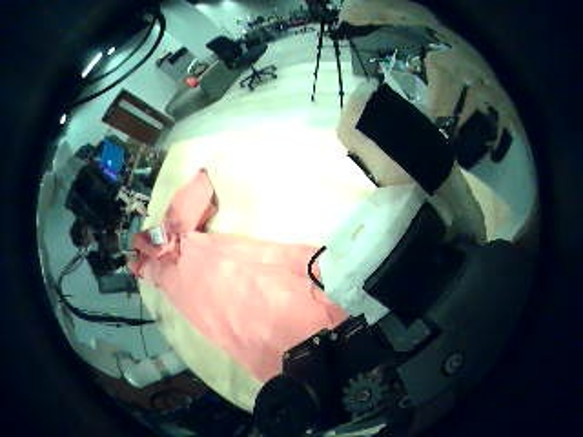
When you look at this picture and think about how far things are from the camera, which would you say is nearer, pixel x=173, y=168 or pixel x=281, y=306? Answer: Going with pixel x=281, y=306.
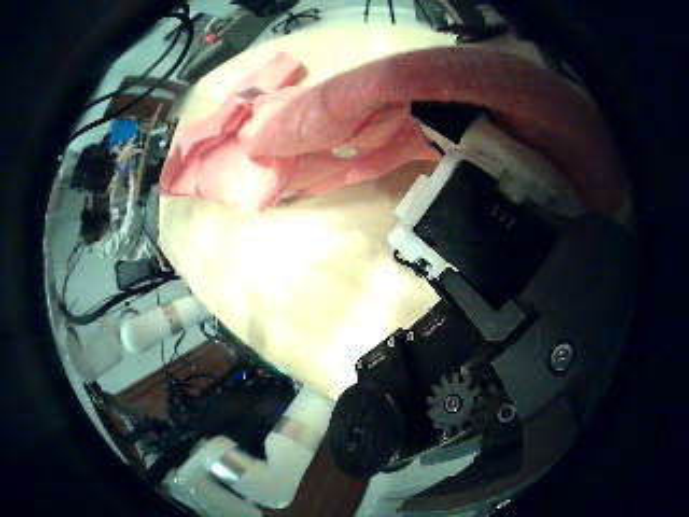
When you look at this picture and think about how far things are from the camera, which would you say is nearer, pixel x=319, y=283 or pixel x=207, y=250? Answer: Going with pixel x=319, y=283.
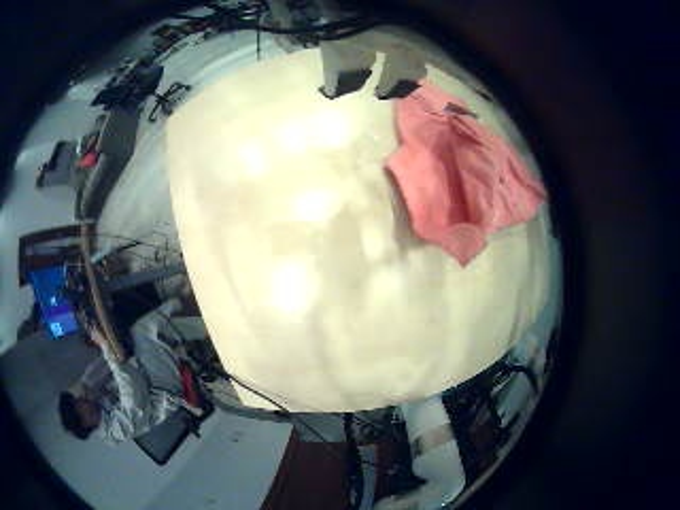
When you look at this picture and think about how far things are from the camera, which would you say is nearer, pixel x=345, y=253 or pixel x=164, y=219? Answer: Going with pixel x=345, y=253.
